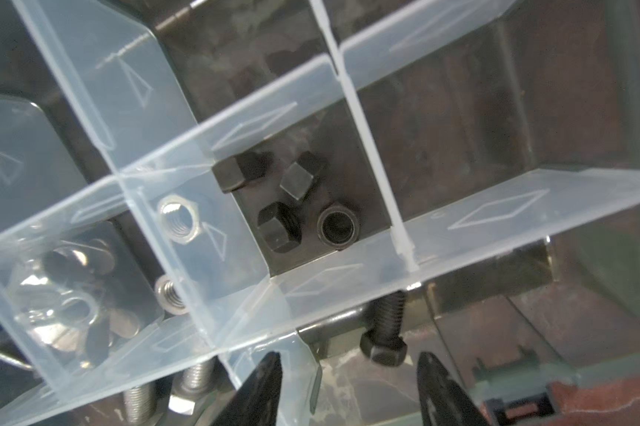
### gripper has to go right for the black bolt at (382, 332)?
yes

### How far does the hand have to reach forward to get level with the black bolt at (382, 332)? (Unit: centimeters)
~2.6 cm

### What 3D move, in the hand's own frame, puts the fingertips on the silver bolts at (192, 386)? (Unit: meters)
left by 0.090 m / down by 0.055 m / forward by 0.025 m

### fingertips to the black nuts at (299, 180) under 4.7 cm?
no

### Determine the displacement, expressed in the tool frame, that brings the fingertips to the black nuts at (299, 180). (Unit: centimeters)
left by 2.2 cm / up by 5.4 cm / forward by 4.1 cm

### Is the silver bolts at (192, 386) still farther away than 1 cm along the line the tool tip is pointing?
yes

